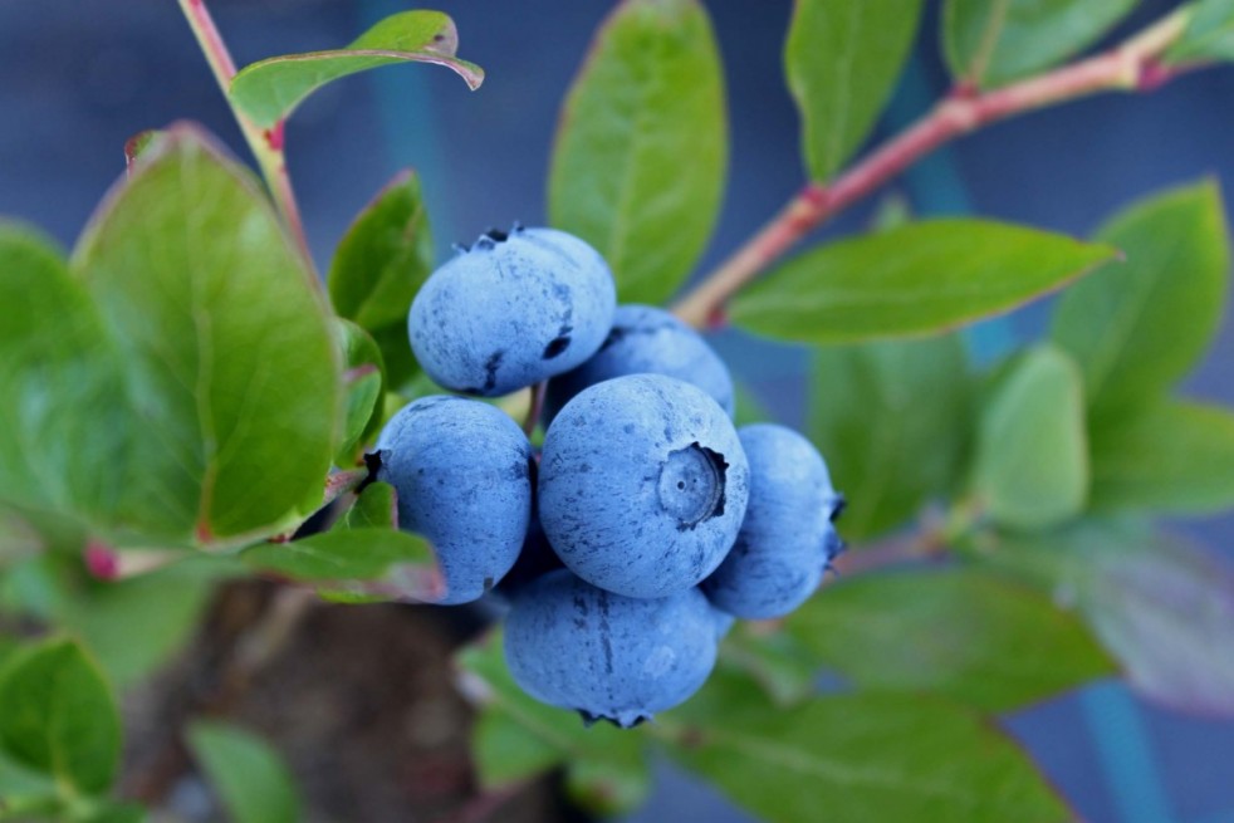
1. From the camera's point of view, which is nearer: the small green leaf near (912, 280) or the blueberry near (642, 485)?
I'd say the blueberry.
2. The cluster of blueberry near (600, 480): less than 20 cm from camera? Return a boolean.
True
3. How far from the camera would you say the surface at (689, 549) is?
The surface at (689, 549) sits about 11.5 cm away.
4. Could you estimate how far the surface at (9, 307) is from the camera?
Depth: 10.5 cm.
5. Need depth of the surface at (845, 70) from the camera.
Estimated at 16.1 cm.
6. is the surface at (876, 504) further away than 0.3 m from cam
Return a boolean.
False
